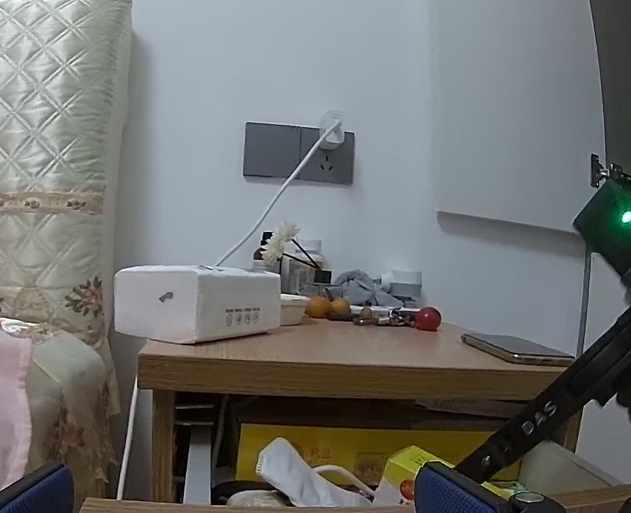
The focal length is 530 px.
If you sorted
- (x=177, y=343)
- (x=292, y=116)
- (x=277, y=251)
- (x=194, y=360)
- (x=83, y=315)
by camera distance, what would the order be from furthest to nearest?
(x=292, y=116)
(x=277, y=251)
(x=83, y=315)
(x=177, y=343)
(x=194, y=360)

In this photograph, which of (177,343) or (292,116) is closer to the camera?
(177,343)

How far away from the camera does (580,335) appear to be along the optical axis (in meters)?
0.892

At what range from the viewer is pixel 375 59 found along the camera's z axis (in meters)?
0.831

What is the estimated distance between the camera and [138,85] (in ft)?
2.494

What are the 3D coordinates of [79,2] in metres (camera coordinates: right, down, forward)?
(-0.327, -0.387, 0.659)

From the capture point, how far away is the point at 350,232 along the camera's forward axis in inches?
32.21

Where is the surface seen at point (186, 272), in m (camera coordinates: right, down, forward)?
(-0.095, 0.011, 0.383)

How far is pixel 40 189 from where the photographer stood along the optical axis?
1.995 feet

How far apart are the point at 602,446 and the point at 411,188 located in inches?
21.63

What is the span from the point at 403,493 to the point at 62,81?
638 mm

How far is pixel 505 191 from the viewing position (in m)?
0.845

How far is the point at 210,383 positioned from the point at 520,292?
2.237 ft

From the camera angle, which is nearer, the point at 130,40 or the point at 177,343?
the point at 177,343

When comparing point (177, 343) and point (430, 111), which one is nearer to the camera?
point (177, 343)

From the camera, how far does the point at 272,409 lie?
0.396 m

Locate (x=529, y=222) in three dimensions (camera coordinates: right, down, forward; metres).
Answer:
(0.364, -0.067, 0.852)

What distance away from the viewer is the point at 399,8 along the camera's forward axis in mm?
841

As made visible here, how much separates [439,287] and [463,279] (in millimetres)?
45

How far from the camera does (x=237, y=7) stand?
0.790 meters

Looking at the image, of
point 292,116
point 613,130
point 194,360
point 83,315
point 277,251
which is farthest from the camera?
point 613,130

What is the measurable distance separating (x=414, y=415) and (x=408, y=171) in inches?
19.26

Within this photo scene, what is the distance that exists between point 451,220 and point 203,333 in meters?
0.569
